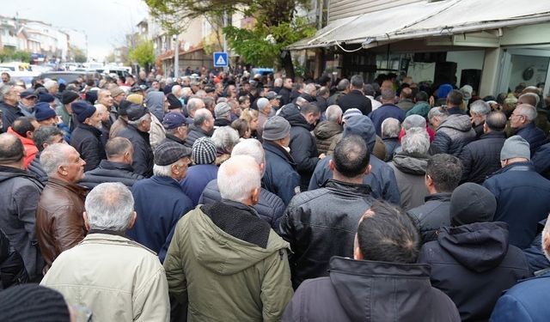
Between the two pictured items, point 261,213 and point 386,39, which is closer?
point 261,213

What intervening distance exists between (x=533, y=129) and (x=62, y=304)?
5.37 meters

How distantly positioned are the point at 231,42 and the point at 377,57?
510cm

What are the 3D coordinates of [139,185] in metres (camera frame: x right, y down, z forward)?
(-1.10, 0.20, 3.14)

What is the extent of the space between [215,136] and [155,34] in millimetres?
58361

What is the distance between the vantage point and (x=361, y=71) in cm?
1328

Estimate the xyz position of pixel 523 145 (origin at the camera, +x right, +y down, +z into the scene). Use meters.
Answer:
(2.29, -0.14, 3.55)

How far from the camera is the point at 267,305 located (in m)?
2.22

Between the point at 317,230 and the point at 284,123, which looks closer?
the point at 317,230

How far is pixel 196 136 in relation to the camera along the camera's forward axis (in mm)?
5070

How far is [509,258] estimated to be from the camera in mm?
2176

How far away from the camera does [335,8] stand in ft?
45.5

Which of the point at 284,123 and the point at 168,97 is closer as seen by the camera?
the point at 284,123

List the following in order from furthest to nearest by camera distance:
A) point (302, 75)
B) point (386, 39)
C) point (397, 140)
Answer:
point (302, 75) → point (386, 39) → point (397, 140)

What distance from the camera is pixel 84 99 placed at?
10180mm

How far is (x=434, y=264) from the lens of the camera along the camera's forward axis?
7.20ft

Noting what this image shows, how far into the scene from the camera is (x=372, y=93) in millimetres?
8117

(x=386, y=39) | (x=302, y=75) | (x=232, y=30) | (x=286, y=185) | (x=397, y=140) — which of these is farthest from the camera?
(x=302, y=75)

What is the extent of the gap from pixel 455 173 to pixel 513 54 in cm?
652

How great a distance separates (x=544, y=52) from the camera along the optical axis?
705 cm

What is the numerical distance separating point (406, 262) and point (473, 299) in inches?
33.1

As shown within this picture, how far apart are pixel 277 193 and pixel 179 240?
1552mm

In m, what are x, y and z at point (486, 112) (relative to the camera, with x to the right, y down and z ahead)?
(3.01, -0.68, 5.48)
